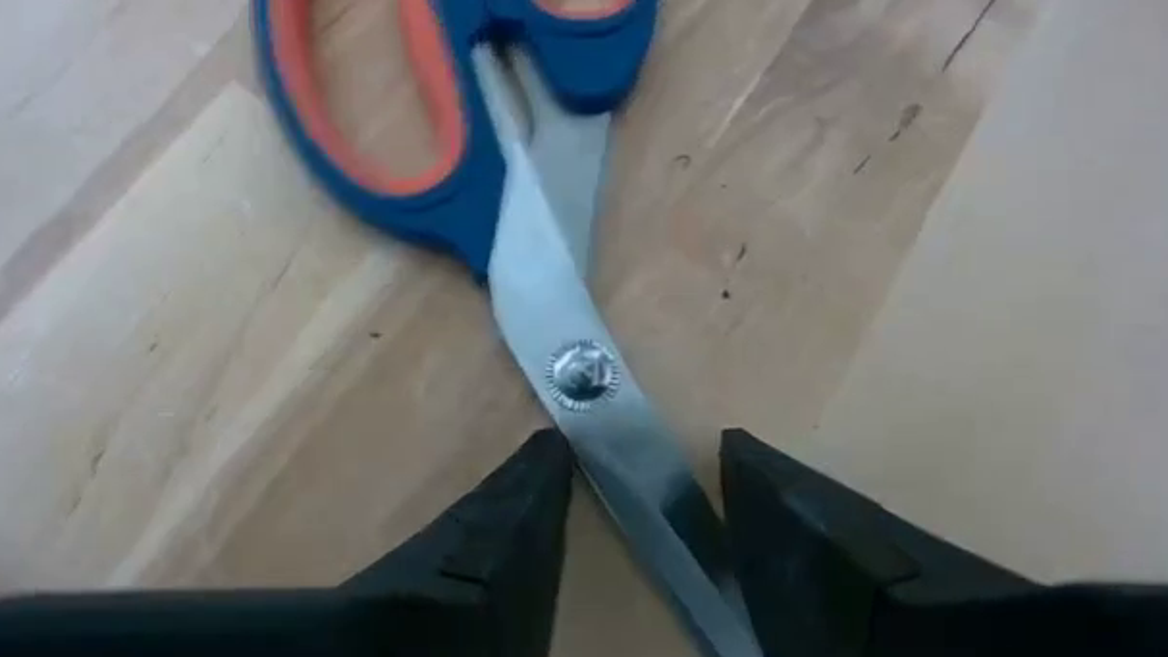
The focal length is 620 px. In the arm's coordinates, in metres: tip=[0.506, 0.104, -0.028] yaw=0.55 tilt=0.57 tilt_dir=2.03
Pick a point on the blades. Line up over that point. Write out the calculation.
Blades: pixel (621, 453)
Going straight down, the gripper lands at: (636, 455)
Gap right in the picture: about -0.003 m
Gap up in the picture: about 0.001 m
Picture right, in the arm's axes = (cos(yaw), sin(yaw)) = (cos(0.55), sin(0.55)) = (0.853, 0.523)
Picture up, in the arm's axes = (-sin(yaw), cos(yaw)) = (-0.523, 0.853)
Move = gap right * picture right + gap up * picture up = -0.003 * (0.853, 0.523) + 0.001 * (-0.523, 0.853) = (-0.003, -0.001) m
Target = tip + move = (0.506, 0.104) + (-0.003, -0.001) = (0.503, 0.103) m
Distance to move = sqrt((-0.003)^2 + (-0.001)^2) = 0.003 m
Lined up already (within 0.02 m)? 0.003 < 0.02, so yes
